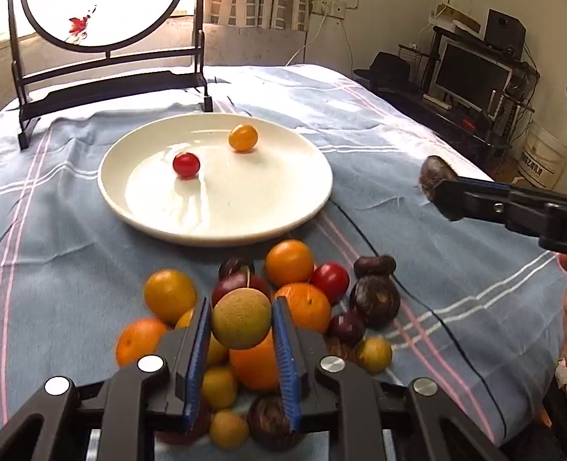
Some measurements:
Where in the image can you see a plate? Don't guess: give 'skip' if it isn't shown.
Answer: (244, 213)
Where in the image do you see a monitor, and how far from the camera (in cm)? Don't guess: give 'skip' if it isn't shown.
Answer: (469, 73), 124.1 cm
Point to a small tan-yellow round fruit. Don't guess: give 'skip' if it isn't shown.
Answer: (242, 318)
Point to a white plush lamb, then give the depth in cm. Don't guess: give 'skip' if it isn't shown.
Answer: skip
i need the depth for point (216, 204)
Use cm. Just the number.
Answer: 31.0
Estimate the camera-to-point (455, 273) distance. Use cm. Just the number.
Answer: 29.2
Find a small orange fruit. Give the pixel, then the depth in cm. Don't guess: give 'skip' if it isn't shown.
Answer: (243, 138), 37.7 cm
